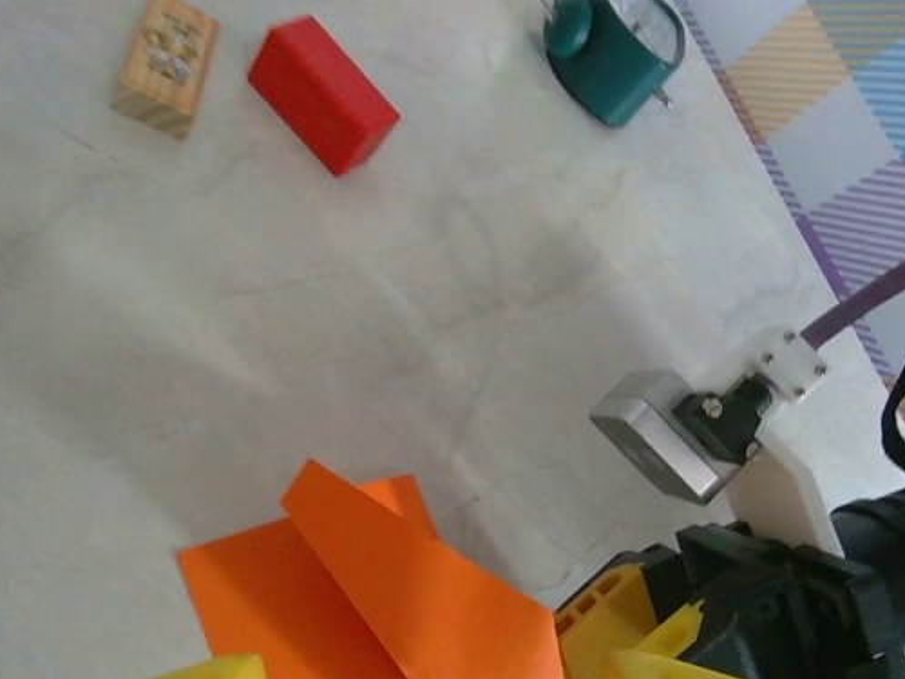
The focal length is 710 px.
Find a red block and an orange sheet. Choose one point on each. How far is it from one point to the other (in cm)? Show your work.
Red block: pixel (301, 71), depth ~ 29.8 cm
Orange sheet: pixel (413, 669), depth ~ 22.1 cm
Gap in the image plane ~ 23.0 cm
Depth gap = 29.8 - 22.1 = 7.7 cm
Total distance = sqrt(gap in the image plane**2 + depth gap**2) = sqrt(23.0**2 + 7.7**2) = 24.3 cm
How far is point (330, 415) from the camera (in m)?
0.271
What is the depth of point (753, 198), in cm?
59.4
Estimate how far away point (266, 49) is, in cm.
30.0
